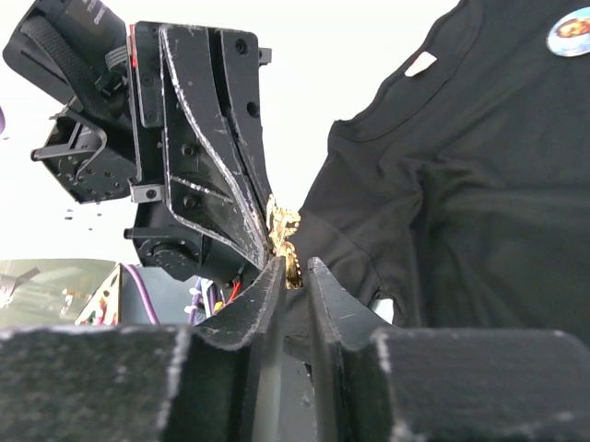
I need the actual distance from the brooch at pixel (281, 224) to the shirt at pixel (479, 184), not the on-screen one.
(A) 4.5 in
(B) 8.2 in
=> B
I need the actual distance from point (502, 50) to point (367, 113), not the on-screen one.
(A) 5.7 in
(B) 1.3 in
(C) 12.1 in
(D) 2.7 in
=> A
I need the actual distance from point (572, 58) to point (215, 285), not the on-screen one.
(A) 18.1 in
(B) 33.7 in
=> A
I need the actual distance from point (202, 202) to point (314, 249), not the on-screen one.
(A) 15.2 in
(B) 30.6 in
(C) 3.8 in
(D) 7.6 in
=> D
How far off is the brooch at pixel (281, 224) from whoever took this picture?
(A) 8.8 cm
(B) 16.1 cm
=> B
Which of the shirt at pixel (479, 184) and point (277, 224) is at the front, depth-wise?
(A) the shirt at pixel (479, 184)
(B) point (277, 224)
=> B
